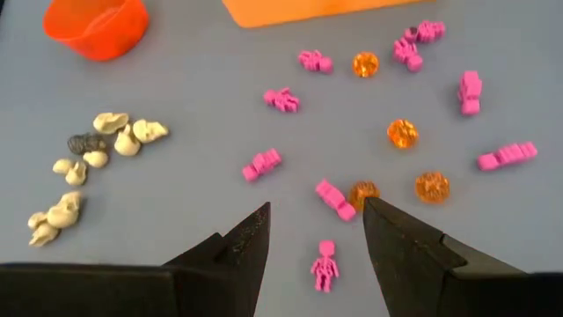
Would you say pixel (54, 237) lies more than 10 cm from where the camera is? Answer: Yes
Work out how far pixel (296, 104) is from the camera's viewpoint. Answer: ~26.2 cm
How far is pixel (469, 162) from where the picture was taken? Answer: ~21.5 cm
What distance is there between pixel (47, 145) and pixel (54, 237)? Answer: ~11.3 cm
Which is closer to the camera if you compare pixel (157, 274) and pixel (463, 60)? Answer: Pixel (157, 274)
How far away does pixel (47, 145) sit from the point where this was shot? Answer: ~31.4 cm
